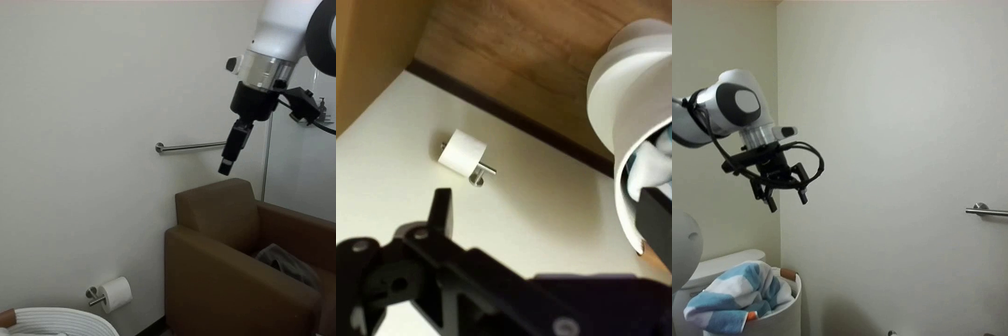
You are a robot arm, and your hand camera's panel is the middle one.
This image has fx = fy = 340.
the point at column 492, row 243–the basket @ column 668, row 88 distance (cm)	58.2
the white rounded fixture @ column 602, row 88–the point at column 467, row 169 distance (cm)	42.5
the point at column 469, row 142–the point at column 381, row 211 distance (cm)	31.6
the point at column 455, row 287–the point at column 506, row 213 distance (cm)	98.0
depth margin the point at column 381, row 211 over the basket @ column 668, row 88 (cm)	21.2
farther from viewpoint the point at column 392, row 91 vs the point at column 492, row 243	point at column 392, row 91
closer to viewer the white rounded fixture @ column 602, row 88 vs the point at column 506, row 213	white rounded fixture @ column 602, row 88
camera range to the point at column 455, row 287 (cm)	9.1
